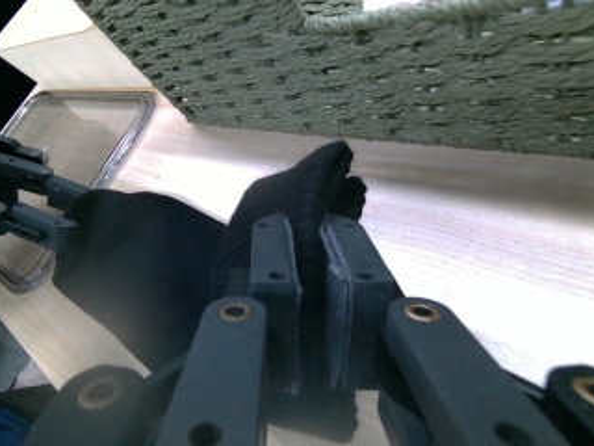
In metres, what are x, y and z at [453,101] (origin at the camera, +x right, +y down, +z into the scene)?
(0.061, -0.048, 0.162)

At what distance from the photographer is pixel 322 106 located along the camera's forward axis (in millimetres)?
206

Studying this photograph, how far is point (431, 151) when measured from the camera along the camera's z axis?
0.19 meters

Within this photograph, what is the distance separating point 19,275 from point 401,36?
1.086ft

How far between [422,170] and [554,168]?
5.0cm

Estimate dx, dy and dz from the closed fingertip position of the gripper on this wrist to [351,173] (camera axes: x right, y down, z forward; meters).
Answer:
(0.027, -0.031, 0.095)

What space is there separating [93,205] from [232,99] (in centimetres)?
11.7

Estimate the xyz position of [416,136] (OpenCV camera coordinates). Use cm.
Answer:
(5.5, -4.0, 19.1)

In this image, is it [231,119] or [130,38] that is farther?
[231,119]

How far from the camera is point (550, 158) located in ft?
0.54

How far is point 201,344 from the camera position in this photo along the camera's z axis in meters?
0.06

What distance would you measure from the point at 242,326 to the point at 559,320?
0.398ft

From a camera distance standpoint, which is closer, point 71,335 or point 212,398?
point 212,398

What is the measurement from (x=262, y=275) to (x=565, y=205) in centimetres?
13.1

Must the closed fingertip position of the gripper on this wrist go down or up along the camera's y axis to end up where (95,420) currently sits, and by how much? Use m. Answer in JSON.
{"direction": "down", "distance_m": 0.019}

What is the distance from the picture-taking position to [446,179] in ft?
0.59

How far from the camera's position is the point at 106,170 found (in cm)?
32.4

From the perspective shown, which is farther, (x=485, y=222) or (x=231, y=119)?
(x=231, y=119)

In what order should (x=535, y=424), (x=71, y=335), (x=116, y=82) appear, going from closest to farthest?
1. (x=535, y=424)
2. (x=71, y=335)
3. (x=116, y=82)

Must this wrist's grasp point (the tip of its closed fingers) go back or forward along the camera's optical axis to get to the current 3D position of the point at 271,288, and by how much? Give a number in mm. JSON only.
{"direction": "back", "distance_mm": 38}

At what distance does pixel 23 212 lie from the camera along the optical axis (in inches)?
9.26

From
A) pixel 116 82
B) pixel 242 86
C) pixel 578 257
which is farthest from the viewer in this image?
pixel 116 82

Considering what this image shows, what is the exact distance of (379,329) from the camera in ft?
0.25

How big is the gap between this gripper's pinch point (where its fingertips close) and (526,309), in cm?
8.8

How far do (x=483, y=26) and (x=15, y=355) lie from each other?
1.55 metres

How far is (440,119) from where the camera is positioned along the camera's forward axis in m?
0.17

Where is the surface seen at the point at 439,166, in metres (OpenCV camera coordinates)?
(0.063, -0.026, 0.186)
